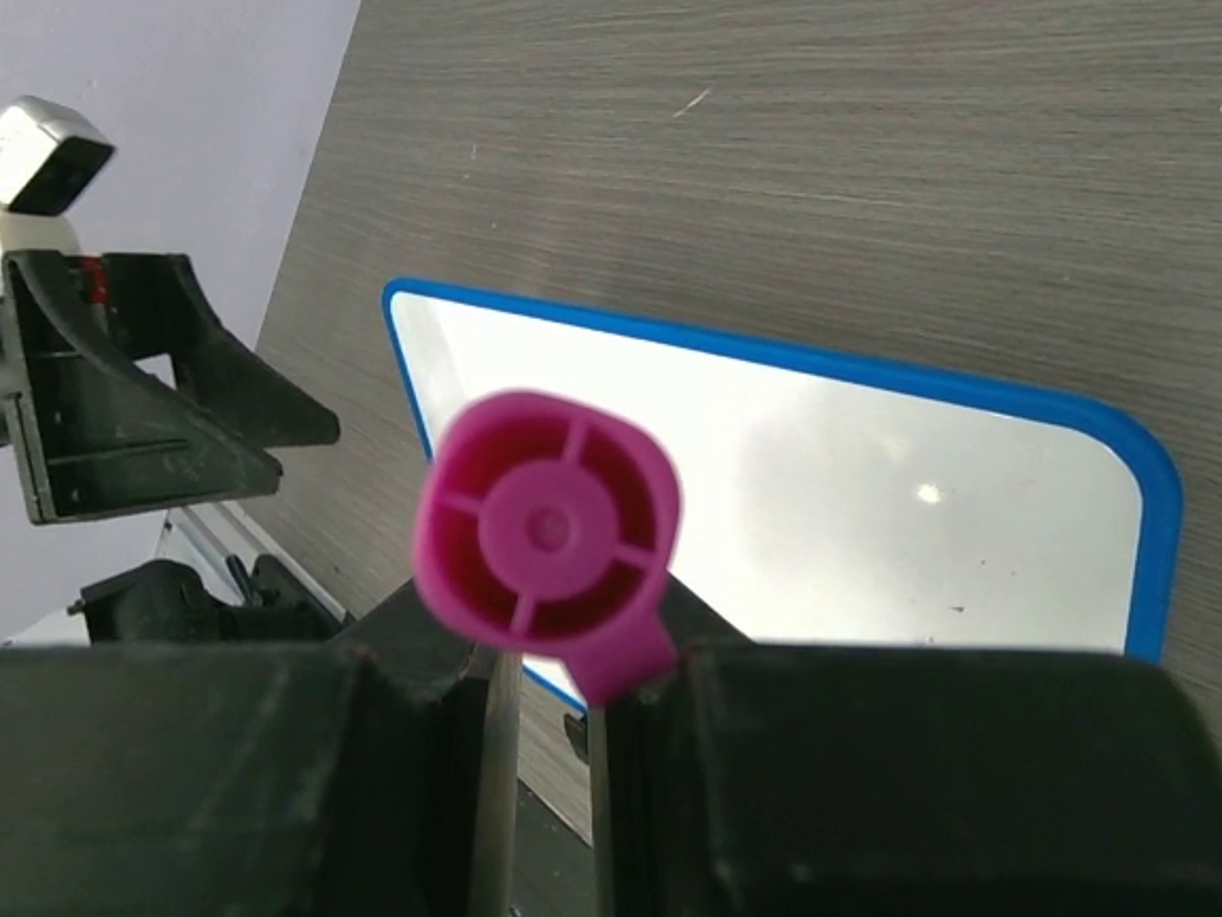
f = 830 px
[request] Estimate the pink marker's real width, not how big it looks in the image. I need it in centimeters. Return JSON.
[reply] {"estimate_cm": 1.9}
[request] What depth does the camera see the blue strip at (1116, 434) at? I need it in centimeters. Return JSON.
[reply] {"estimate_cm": 16.2}
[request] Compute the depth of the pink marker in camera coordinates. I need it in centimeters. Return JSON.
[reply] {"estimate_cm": 6.1}
